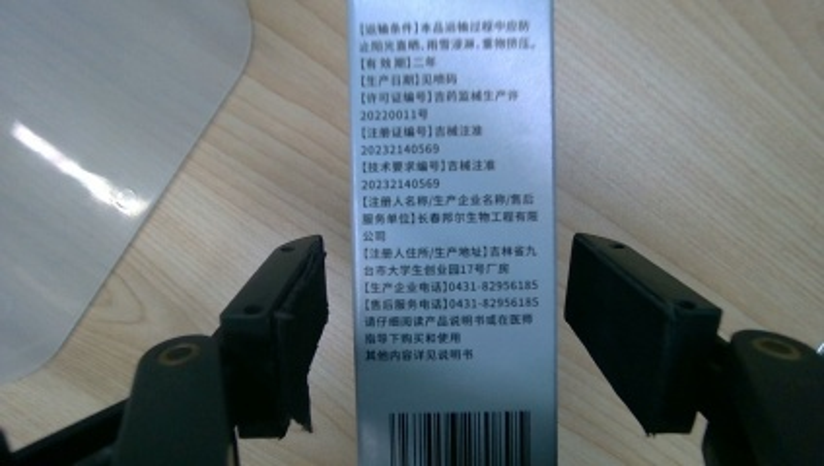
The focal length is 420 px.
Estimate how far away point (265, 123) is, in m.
0.15
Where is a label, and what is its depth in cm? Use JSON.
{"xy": [449, 59], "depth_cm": 7.1}
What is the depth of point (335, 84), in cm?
15.4
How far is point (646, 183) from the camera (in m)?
0.16
